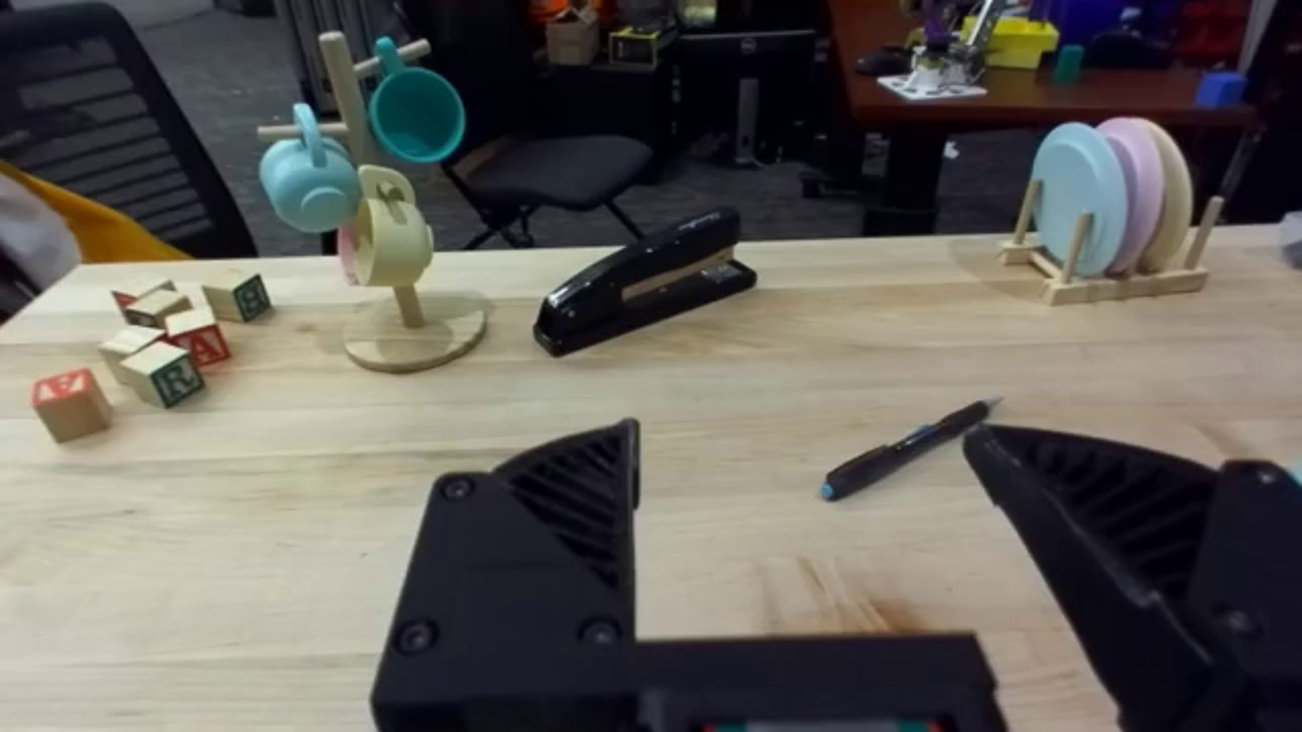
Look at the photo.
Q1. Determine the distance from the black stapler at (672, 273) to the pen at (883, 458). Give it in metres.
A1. Approximately 0.21 metres.

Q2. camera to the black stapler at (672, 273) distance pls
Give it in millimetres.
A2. Around 544 millimetres.

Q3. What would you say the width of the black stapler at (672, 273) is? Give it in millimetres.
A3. About 58 millimetres.

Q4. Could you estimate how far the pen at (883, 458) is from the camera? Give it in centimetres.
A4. It's 40 centimetres away.

